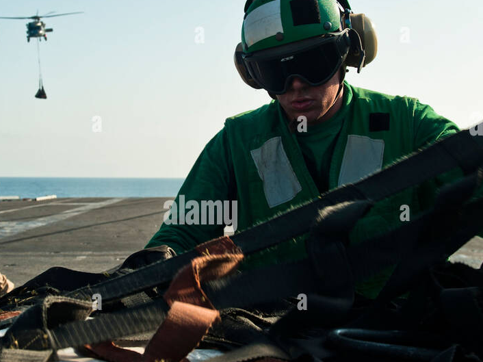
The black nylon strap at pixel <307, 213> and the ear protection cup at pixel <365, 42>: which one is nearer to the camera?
The black nylon strap.
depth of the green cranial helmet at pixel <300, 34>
5.6 ft.
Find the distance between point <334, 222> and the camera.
4.3 ft.
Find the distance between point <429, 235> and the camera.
4.5 ft.
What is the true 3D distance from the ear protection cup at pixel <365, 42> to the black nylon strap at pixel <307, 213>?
2.4 ft.
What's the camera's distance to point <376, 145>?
6.2 ft.
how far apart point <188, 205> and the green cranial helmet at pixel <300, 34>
1.3 ft.
